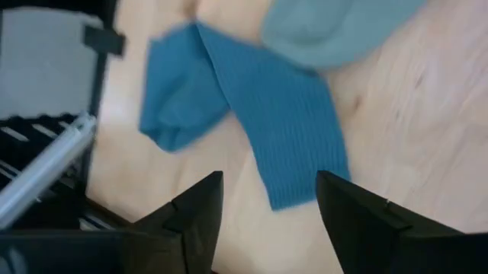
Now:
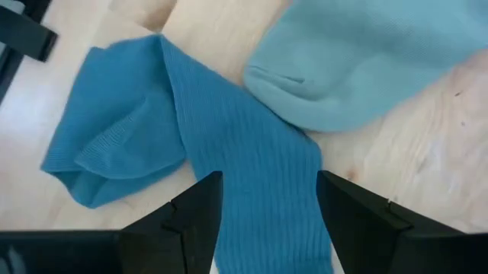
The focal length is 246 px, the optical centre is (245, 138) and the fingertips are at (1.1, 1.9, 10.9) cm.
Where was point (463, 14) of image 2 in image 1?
out of view
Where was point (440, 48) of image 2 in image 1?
out of view
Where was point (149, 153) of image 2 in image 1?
[202, 106]
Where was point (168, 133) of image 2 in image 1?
[212, 90]
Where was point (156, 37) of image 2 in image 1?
[194, 25]
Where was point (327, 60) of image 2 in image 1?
[324, 9]
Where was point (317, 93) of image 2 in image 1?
[319, 37]
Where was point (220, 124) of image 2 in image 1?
[248, 77]
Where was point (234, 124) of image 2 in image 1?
[258, 75]
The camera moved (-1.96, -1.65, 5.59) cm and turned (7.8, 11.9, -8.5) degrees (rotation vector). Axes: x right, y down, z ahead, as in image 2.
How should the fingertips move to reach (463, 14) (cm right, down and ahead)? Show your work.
Match in image 1: out of view, so can't triangulate
Depth by eye ≈ 14.1 cm
Right of the camera ≈ 12.7 cm
Down from the camera ≈ -7.2 cm
Offset = (right, down, depth) - fingertips = (12.7, -7.2, 14.1) - (1.1, 1.9, 10.9) = (11.6, -9.1, 3.2) cm
Between the fingers? no
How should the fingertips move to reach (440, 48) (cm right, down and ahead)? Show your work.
Match in image 1: out of view, so can't triangulate
Depth by eye ≈ 14.7 cm
Right of the camera ≈ 11.8 cm
Down from the camera ≈ -5.5 cm
Offset = (right, down, depth) - fingertips = (11.8, -5.5, 14.7) - (1.1, 1.9, 10.9) = (10.7, -7.4, 3.8) cm
Between the fingers? no
